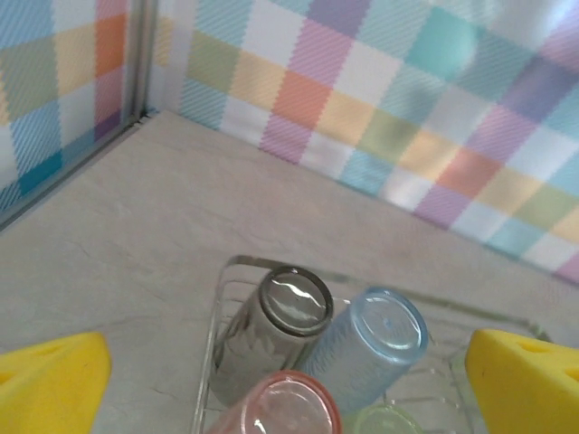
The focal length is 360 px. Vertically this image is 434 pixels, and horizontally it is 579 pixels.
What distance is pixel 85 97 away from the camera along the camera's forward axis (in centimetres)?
55.1

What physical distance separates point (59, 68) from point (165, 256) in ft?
0.95

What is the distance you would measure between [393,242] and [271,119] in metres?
0.32

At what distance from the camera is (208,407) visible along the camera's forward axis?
0.34 metres

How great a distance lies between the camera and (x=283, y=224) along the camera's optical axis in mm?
576

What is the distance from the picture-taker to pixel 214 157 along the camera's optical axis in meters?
0.64

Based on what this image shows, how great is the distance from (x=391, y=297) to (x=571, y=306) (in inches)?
24.94

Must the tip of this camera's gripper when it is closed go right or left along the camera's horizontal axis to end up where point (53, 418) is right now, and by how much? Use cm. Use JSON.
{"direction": "left", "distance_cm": 4.8}

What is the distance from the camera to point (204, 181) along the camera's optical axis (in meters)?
0.59

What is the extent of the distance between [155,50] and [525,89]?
2.106 feet

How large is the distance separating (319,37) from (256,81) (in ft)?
0.44

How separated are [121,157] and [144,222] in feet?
0.48

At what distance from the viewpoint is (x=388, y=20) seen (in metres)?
0.56

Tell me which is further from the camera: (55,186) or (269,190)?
(269,190)

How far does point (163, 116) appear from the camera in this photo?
2.246 ft

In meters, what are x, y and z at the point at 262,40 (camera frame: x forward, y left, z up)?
(0.603, 0.037, 0.304)

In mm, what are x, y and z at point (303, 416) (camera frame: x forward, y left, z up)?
(202, -11, -113)

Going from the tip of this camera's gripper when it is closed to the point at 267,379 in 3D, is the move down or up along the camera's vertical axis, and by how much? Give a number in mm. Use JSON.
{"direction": "down", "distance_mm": 61}

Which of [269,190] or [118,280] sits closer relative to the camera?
[118,280]

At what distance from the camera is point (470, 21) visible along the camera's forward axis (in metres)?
0.54

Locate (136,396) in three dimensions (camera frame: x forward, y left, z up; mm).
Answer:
(328, 138, -166)

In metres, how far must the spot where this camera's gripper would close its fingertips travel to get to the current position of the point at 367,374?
0.20

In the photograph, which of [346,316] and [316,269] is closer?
[346,316]

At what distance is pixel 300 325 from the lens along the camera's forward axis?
0.25 m

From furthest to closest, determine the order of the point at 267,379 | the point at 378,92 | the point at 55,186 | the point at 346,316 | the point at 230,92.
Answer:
the point at 230,92 → the point at 378,92 → the point at 55,186 → the point at 346,316 → the point at 267,379

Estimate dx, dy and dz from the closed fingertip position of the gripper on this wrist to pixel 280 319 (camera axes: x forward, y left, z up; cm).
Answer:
(15.6, 0.4, -3.6)

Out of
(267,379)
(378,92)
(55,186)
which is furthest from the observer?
(378,92)
